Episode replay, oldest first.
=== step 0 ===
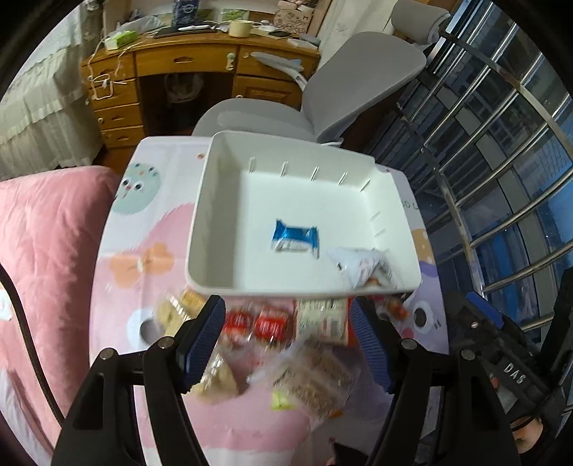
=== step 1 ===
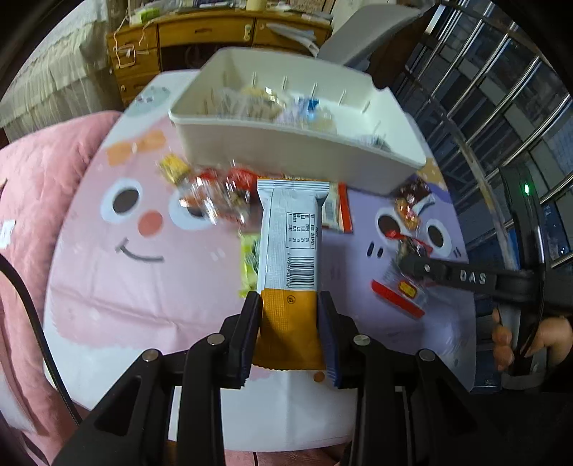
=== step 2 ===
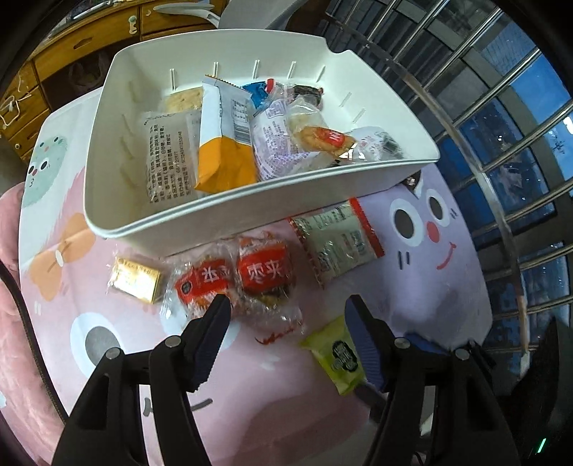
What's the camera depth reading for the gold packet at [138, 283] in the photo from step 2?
0.139 m from the camera.
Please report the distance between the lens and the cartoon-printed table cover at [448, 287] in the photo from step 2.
I'd say 0.255 m.
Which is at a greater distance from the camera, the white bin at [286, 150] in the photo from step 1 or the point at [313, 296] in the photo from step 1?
I think the white bin at [286, 150] in the photo from step 1.
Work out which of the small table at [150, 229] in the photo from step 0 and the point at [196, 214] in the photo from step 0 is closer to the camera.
The point at [196, 214] in the photo from step 0 is closest.
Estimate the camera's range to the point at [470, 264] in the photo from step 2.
That's 0.293 m.
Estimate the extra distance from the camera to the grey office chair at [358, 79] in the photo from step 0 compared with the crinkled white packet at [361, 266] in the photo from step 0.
It's 0.165 m deeper.
